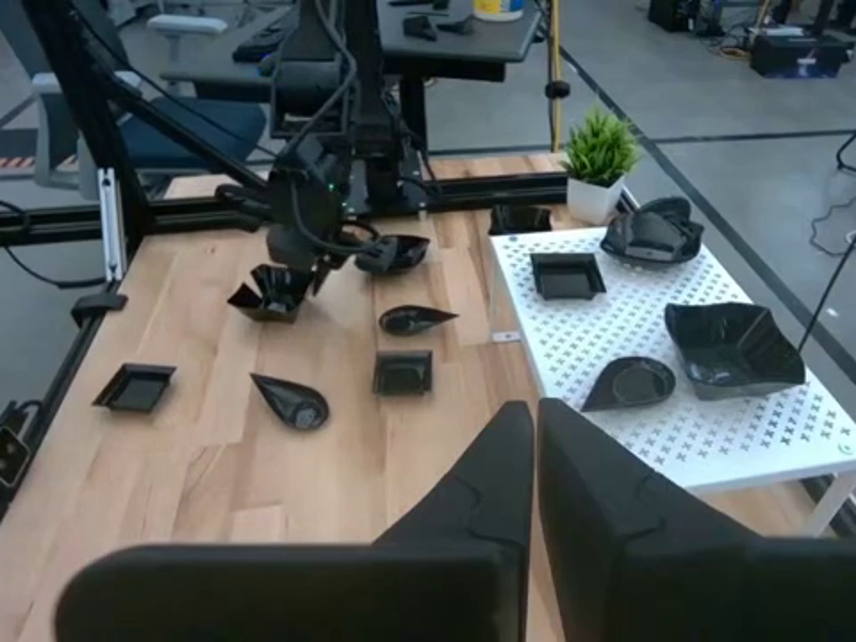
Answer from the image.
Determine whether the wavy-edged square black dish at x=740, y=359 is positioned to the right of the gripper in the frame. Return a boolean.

True

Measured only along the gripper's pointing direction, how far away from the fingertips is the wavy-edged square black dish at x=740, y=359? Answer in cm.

~30.1 cm

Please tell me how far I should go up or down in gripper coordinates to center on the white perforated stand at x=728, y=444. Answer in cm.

Down 16.7 cm

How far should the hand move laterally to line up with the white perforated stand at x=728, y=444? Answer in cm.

Right 16.3 cm

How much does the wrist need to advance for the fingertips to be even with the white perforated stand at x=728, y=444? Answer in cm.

~25.5 cm

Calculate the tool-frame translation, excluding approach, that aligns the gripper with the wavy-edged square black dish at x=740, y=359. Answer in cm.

Right 18.4 cm; down 12.2 cm

